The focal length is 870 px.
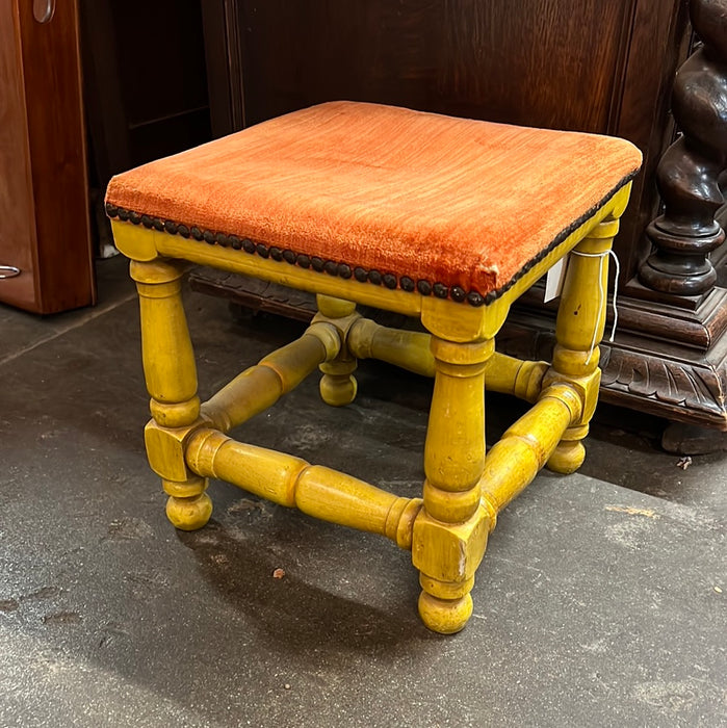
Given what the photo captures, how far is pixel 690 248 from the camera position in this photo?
38.2 inches

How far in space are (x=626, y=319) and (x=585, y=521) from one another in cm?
25

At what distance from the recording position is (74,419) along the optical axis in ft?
3.67

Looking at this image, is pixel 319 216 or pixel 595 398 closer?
pixel 319 216

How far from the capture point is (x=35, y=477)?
101 cm

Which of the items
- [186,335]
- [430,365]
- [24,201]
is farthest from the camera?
[24,201]

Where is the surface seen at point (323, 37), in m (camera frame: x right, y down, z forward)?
(-0.05, -0.41, 1.11)

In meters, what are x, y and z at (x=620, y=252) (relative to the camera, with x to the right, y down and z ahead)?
(0.30, -0.13, 1.03)

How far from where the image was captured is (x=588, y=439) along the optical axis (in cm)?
109

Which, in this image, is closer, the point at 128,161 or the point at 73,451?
the point at 73,451

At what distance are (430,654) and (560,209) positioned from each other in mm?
405

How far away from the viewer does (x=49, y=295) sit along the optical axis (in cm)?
136

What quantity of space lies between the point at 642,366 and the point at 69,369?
0.77 m

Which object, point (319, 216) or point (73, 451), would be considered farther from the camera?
point (73, 451)

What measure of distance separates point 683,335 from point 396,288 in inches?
19.4

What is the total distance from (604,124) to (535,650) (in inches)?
22.3

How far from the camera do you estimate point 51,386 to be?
3.92 feet

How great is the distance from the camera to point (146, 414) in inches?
44.9

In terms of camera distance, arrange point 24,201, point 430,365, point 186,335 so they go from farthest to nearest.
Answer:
1. point 24,201
2. point 430,365
3. point 186,335

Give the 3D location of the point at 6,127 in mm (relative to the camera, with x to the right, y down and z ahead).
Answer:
(-516, -343, 1265)

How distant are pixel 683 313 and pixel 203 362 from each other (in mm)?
655

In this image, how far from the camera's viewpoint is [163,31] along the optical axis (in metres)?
1.60

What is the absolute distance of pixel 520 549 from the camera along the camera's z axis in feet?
2.98
